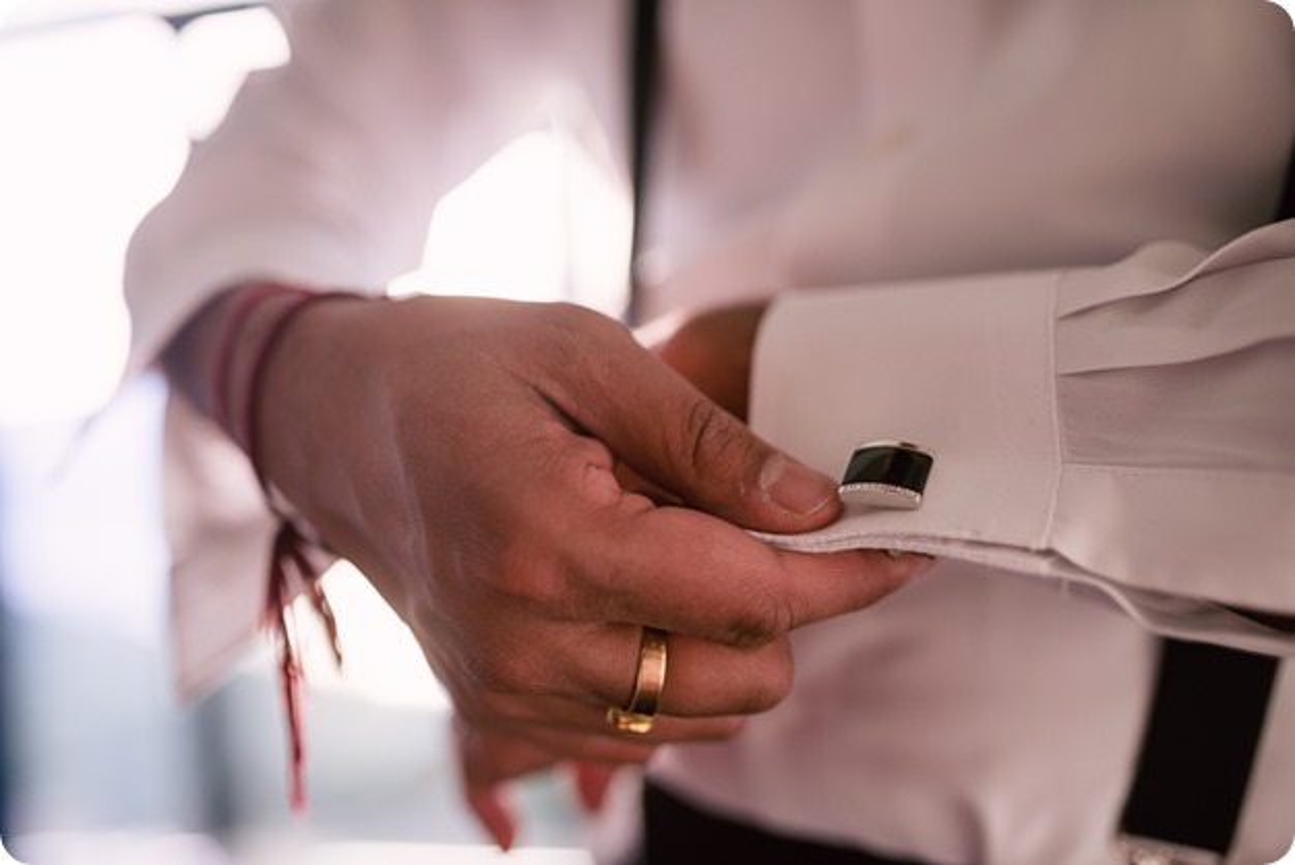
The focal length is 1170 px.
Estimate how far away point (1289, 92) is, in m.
0.218
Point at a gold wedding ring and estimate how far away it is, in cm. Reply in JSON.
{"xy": [644, 685], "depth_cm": 21.9}
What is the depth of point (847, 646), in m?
0.275
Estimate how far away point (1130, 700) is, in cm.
24.4
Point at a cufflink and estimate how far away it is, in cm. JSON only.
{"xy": [886, 474], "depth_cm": 20.3}
